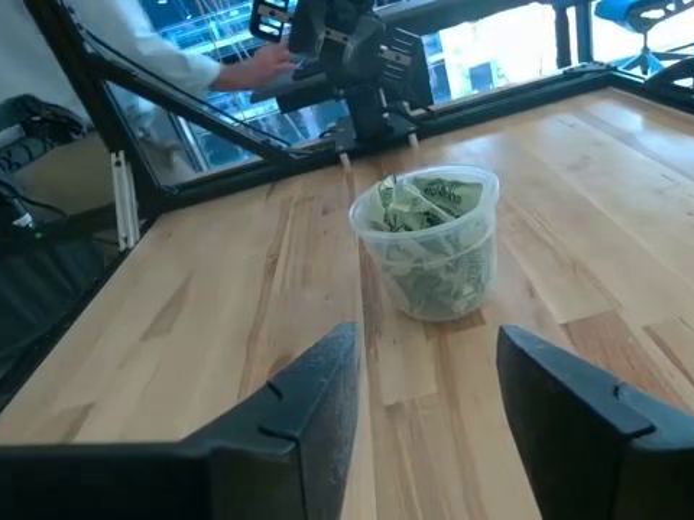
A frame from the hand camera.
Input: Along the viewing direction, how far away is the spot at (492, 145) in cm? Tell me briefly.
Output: Its depth is about 59.9cm.
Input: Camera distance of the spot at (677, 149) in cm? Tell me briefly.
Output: Estimated at 44.6cm.
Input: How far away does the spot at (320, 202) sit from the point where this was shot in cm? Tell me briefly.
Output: Depth: 60.2cm.
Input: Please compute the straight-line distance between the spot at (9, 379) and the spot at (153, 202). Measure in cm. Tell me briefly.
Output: Roughly 34.8cm in a straight line.
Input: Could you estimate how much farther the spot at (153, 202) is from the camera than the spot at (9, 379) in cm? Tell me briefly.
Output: Estimated 28.8cm.
